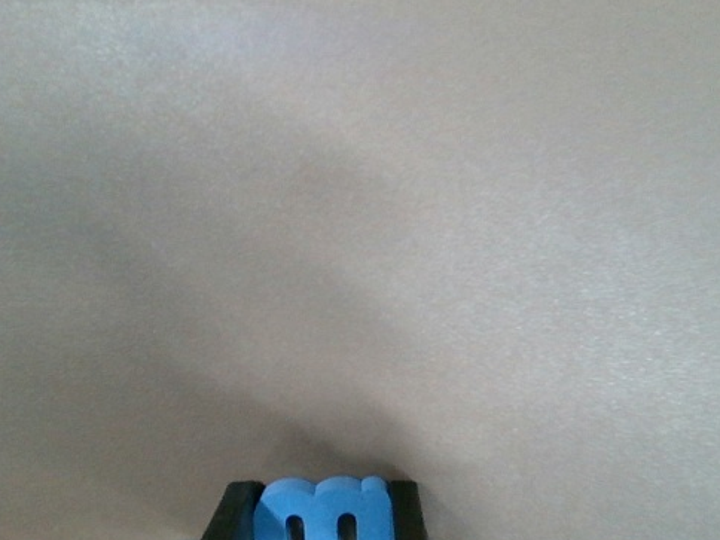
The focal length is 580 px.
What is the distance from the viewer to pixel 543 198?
149 mm

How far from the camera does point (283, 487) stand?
0.483 ft

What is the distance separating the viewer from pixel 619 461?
0.15m

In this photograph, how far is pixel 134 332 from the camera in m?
0.15

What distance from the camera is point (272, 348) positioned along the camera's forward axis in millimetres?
151

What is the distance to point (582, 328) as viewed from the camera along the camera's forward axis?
15.1cm

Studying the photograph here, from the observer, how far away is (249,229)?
150mm

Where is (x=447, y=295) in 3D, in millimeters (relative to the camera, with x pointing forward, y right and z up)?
(151, 23, -7)

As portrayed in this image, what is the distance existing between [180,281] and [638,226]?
0.394ft

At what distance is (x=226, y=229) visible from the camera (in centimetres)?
15.0

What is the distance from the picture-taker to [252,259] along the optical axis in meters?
0.15

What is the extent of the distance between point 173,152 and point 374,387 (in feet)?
0.26

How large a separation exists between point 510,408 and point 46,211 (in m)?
0.13

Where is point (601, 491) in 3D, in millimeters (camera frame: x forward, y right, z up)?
(153, 66, -60)

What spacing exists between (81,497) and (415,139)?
0.13 m

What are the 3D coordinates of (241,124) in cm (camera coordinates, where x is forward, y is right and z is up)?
(14.9, -3.0, 3.7)

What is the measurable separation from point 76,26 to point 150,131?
3.2 cm

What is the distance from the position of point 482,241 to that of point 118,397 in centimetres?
10.5
